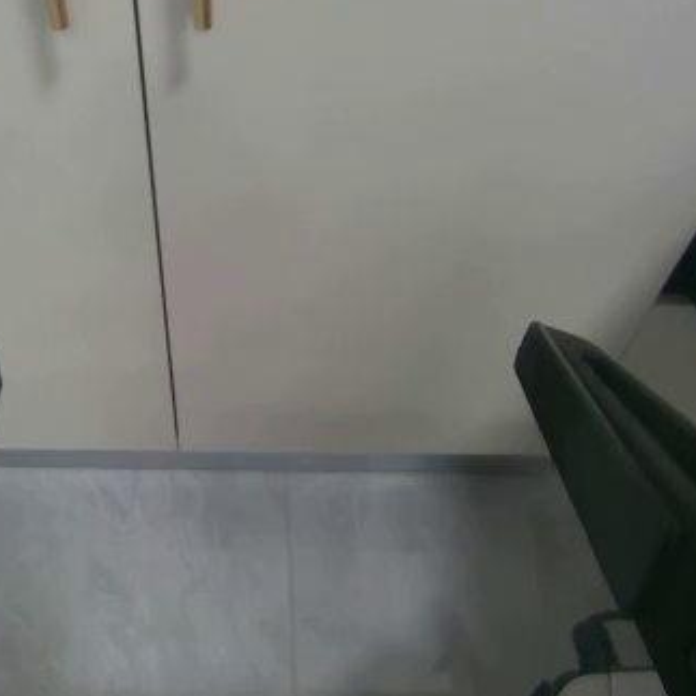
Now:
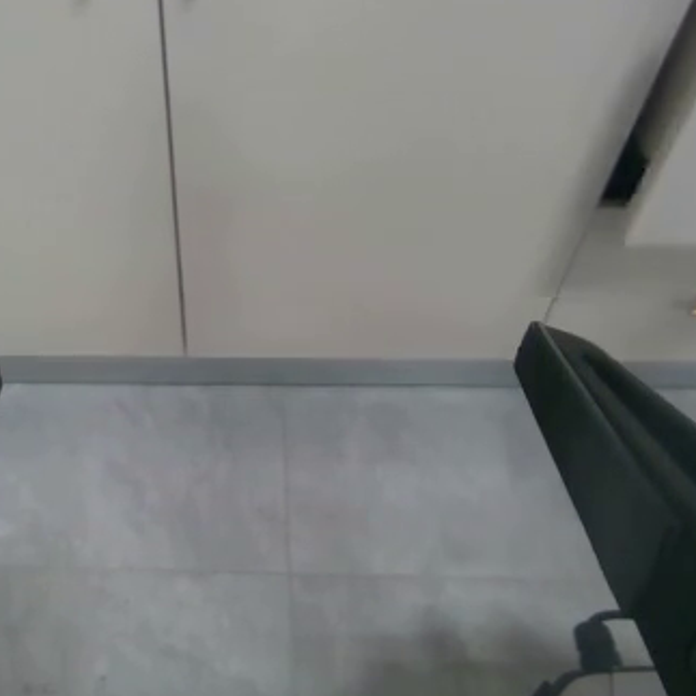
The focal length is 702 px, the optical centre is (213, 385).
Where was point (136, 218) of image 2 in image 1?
[121, 315]
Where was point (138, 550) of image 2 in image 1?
[125, 674]
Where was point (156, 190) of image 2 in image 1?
[143, 287]
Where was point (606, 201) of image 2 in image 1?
[666, 296]
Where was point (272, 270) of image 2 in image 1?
[277, 367]
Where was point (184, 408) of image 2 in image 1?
[177, 497]
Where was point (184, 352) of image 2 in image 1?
[175, 446]
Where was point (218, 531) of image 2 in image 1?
[215, 649]
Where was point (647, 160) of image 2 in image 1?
out of view
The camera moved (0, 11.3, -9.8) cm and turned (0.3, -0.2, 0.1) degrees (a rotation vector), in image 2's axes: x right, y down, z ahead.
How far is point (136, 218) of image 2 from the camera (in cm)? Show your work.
Same point in image 1: (121, 315)
Lens distortion: small
With the camera's turn undone = (121, 315) rotated by (-0.3, 0.2, -0.1) degrees = (123, 319)
Parallax in y = 319 − 218 = 101 px
Pixels from centre = 319 − 385 = -66 px
Depth = (focal length × move down − pixels from centre × move ahead) / parallax = (702 × 11.3 − (-66) × (-9.8)) / 101 = (7932.6 − 646.8) / 101 = 7285.8 / 101 = 72.1 cm
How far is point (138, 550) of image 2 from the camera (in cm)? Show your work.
Same point in image 1: (125, 674)
Lens distortion: small
With the camera's turn undone = (125, 674) rotated by (-0.3, 0.2, -0.1) degrees = (128, 678)
Parallax in y = 678 − 550 = 128 px
Pixels from centre = 678 − 385 = 293 px
Depth = (focal length × move down − pixels from centre × move ahead) / parallax = (702 × 11.3 − 293 × (-9.8)) / 128 = (7932.6 − (-2871.4)) / 128 = 10804 / 128 = 84.4 cm
